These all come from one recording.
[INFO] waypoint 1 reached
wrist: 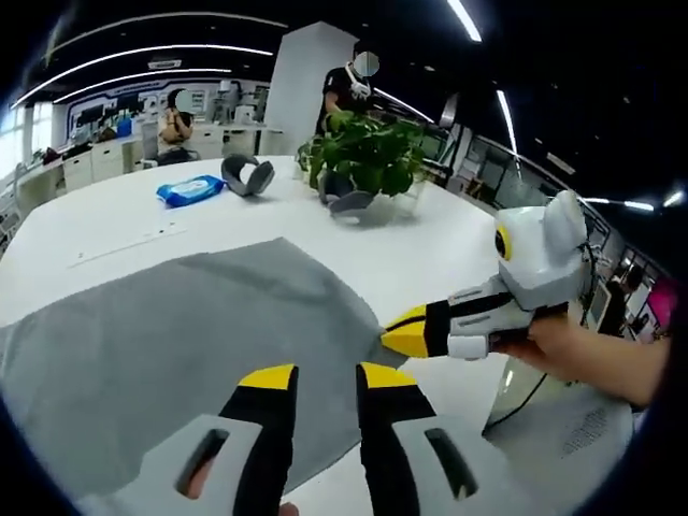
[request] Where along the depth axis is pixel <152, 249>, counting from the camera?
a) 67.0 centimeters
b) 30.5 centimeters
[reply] b) 30.5 centimeters
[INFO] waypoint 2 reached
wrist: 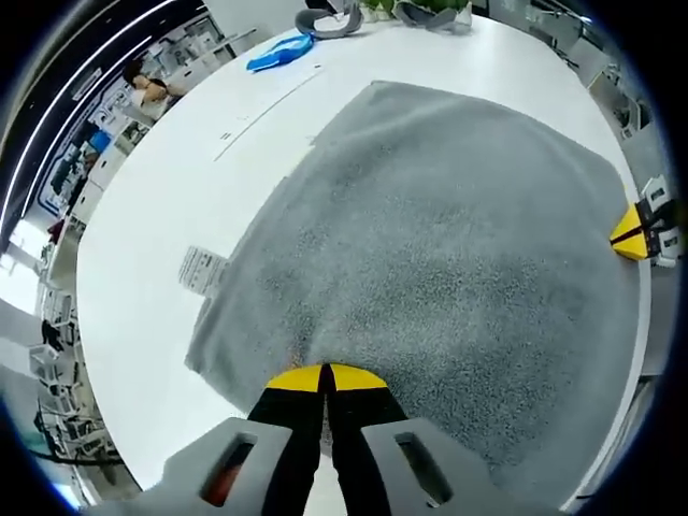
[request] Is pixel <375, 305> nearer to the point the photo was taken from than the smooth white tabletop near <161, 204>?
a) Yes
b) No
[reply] a) Yes
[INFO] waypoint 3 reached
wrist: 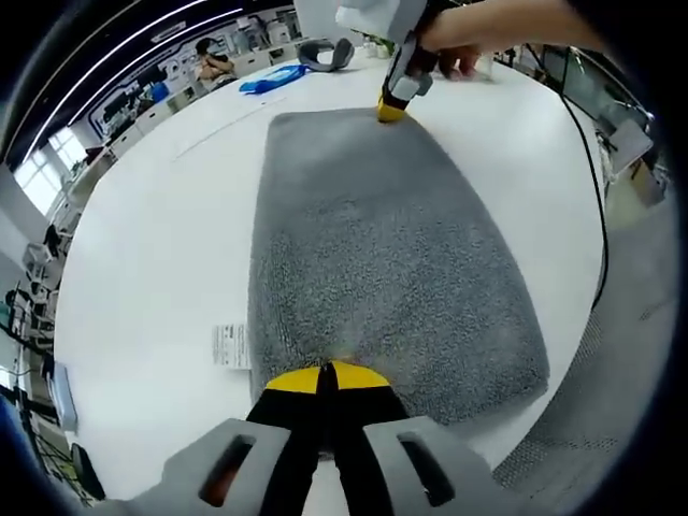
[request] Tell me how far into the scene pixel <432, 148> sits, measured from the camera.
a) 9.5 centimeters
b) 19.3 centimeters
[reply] b) 19.3 centimeters
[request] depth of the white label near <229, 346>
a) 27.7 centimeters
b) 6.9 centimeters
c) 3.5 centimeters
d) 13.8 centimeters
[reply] d) 13.8 centimeters
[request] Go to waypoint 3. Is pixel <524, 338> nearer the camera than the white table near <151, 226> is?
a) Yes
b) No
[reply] a) Yes
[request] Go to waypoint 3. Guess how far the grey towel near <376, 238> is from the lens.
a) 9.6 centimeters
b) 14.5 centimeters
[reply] b) 14.5 centimeters
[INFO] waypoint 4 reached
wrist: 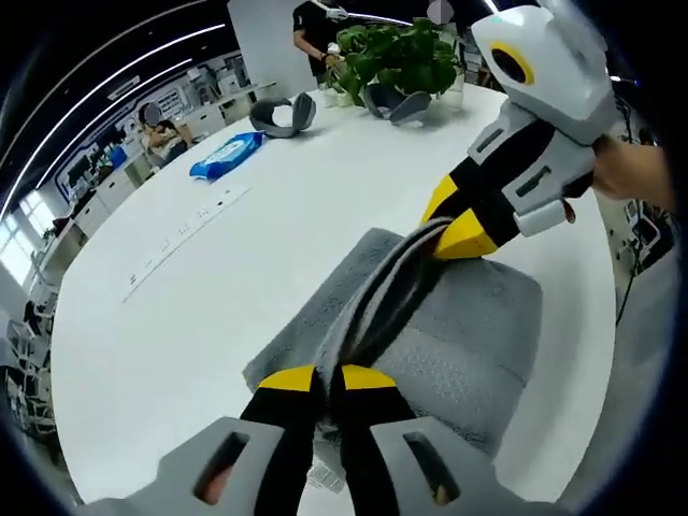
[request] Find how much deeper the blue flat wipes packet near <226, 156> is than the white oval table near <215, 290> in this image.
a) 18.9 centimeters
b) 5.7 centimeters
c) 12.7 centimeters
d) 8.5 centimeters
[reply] a) 18.9 centimeters
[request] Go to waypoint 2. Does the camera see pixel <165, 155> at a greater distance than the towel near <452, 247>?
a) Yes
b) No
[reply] a) Yes
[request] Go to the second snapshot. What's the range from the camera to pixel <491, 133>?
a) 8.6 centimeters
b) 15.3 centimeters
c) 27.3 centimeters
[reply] b) 15.3 centimeters
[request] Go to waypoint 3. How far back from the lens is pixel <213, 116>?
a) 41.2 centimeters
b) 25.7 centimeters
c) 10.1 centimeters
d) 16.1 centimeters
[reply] a) 41.2 centimeters
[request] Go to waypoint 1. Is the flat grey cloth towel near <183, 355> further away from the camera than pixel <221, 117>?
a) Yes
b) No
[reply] b) No
